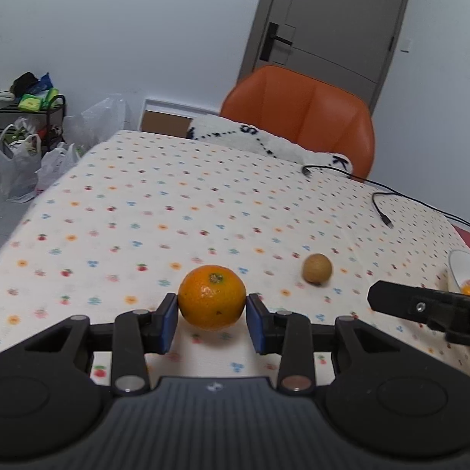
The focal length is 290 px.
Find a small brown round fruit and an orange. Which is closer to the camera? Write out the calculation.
Small brown round fruit: pixel (317, 269), depth: about 22.7 cm
Orange: pixel (211, 294), depth: about 13.8 cm
Depths: 13.8 < 22.7
Answer: orange
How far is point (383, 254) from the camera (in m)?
0.30
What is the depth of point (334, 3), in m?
1.12
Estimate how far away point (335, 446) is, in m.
0.04
